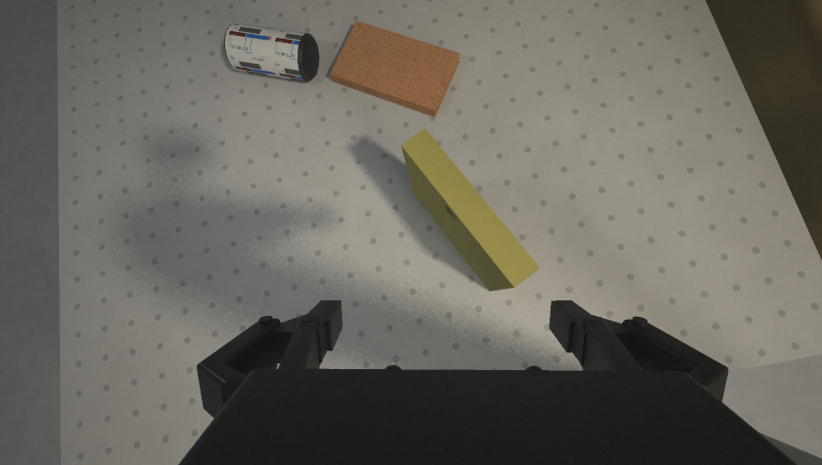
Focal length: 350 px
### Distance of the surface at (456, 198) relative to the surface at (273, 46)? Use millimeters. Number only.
370

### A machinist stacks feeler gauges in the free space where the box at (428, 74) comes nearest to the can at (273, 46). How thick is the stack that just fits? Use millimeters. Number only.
29

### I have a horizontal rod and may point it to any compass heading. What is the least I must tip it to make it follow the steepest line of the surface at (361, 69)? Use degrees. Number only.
0

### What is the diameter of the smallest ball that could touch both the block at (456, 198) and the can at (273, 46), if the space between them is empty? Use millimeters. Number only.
235

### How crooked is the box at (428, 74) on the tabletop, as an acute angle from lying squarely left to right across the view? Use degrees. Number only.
23

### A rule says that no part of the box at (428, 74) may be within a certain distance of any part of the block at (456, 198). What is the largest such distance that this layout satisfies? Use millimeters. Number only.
100

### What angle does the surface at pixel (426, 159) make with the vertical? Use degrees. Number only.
90

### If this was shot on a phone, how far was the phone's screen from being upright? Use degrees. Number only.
78

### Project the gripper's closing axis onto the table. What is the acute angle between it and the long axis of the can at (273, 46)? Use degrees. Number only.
13

